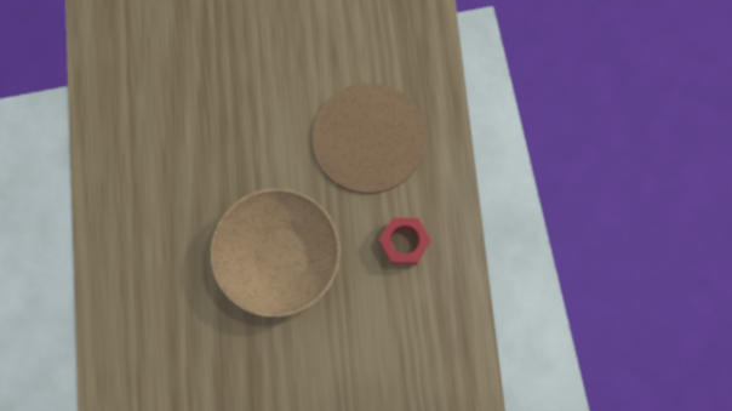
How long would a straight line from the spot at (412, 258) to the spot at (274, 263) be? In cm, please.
10.2 cm
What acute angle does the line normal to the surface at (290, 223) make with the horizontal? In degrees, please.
57 degrees
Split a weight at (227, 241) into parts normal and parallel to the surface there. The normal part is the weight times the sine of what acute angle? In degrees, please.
42 degrees
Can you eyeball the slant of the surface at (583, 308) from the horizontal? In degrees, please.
0 degrees
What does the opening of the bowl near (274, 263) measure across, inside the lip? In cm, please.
8.7 cm
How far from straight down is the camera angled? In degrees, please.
13 degrees
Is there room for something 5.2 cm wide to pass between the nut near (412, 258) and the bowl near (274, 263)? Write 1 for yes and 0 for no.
0
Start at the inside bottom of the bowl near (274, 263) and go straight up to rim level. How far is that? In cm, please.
2.4 cm
